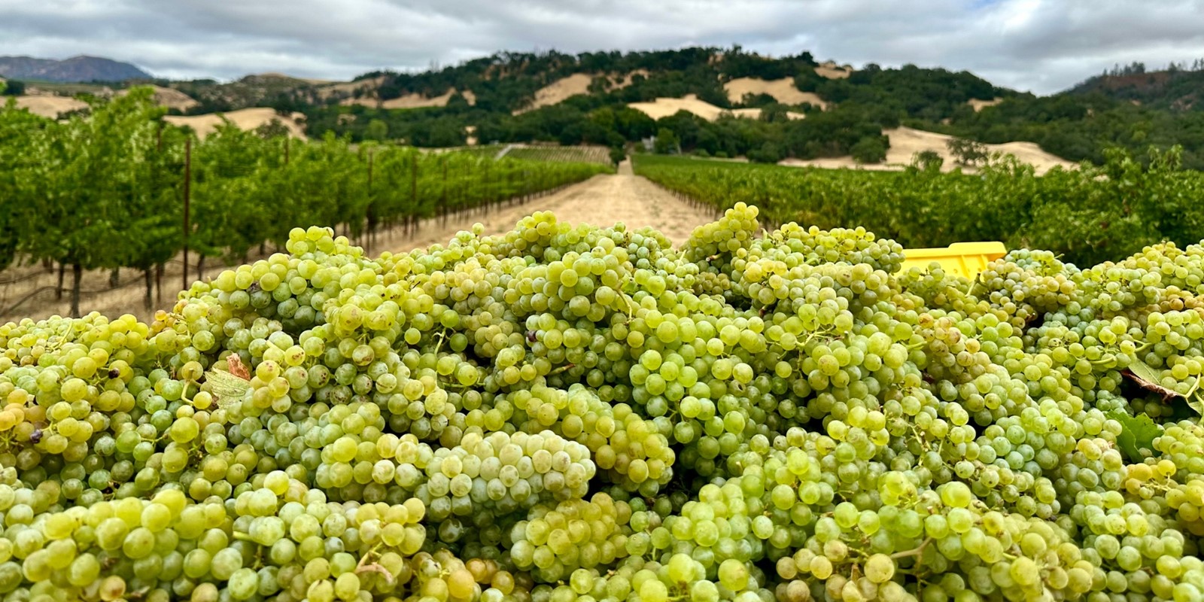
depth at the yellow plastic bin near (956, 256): 2.73 meters.
